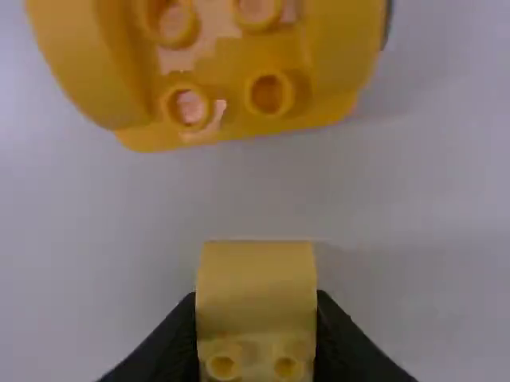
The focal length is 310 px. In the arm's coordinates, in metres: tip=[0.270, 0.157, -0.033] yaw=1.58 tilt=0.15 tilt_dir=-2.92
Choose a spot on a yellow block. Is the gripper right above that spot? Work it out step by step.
Yellow block: at (256, 271)
Going straight down, the gripper lands at: (258, 309)
Offset right in the image ≈ 0.000 m
Offset up in the image ≈ 0.018 m
Image right, in the arm's axes = (cos(yaw), sin(yaw)) = (cos(1.58), sin(1.58)) = (-0.009, 1.000)
Image up, in the arm's axes = (-sin(yaw), cos(yaw)) = (-1.000, -0.009)
Move = offset right × image right + offset up × image up = 0.000 × (-0.009, 1.000) + 0.018 × (-1.000, -0.009) = (-0.018, 0.000) m
Goal = tip + move = (0.270, 0.157) + (-0.018, 0.000) = (0.252, 0.157) m
Length of the move = √((-0.018)² + 0.000²) = 0.018 m
Lined up (within 0.02 m)? 0.018 < 0.02, so yes
